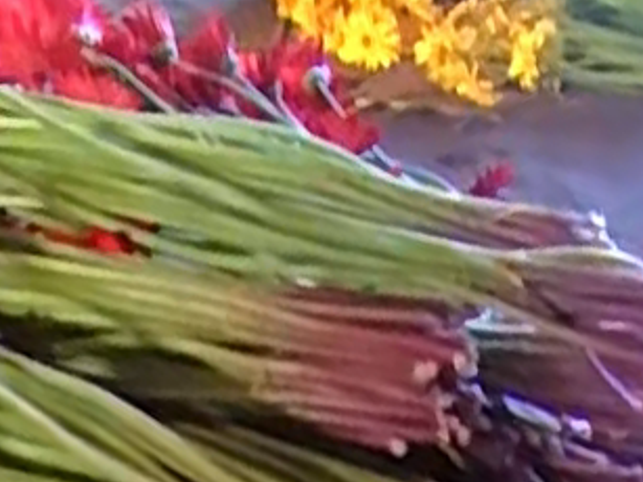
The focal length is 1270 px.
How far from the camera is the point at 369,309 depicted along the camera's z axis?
2.057 feet

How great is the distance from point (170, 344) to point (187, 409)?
33mm

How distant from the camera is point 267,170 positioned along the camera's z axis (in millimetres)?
694

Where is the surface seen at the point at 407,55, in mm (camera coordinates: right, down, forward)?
(113, -245, 1669)

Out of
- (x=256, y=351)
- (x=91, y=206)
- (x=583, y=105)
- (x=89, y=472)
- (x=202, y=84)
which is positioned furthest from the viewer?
(x=583, y=105)

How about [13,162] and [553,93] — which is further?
[553,93]

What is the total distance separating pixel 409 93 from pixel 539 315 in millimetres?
991

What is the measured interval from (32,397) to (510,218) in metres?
0.240

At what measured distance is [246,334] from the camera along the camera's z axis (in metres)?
0.636

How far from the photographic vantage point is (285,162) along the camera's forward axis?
2.288ft

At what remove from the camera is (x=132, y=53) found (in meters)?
1.064

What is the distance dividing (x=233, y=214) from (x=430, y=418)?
0.175 meters

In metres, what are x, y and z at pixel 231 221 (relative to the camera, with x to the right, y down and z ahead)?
(-0.048, -0.011, 0.681)

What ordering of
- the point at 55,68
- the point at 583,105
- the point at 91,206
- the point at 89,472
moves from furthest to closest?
the point at 583,105, the point at 55,68, the point at 91,206, the point at 89,472

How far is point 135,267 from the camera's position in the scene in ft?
2.253

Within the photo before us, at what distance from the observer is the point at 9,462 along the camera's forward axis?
22.80 inches

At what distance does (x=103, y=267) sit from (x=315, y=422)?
0.521 ft

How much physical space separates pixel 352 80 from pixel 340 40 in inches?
3.08

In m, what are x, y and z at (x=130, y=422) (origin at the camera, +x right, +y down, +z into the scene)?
(-0.085, 0.081, 0.582)

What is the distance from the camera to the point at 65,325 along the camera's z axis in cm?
68.1

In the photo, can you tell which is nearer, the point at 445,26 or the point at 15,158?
the point at 15,158

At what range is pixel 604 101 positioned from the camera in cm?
152.3

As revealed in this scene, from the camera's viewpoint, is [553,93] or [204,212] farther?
[553,93]
